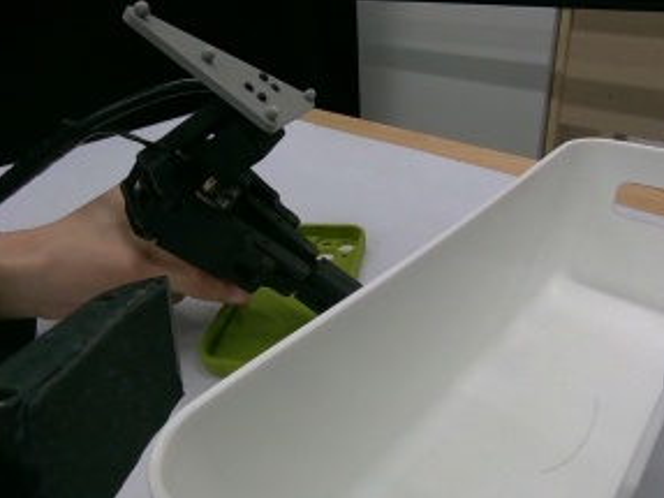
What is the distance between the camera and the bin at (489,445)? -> Roughly 0.218 meters.
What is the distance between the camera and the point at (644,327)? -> Roughly 0.269 meters.
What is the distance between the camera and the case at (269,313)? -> Roughly 0.316 meters.
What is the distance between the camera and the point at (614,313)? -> Roughly 0.282 meters.
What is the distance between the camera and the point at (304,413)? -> Roughly 0.168 meters.
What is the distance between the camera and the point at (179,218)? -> Roughly 0.242 meters.
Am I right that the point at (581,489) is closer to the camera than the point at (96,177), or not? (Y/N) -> Y.
